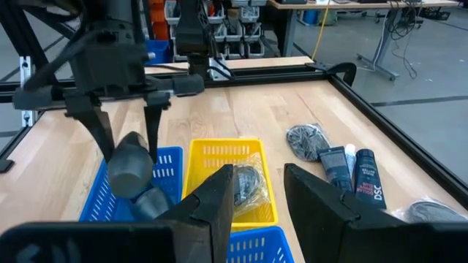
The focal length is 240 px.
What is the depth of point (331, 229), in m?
0.06
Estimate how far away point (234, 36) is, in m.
2.15
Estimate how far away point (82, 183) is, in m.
0.38
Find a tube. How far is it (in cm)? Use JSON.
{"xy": [332, 157], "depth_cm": 39.6}
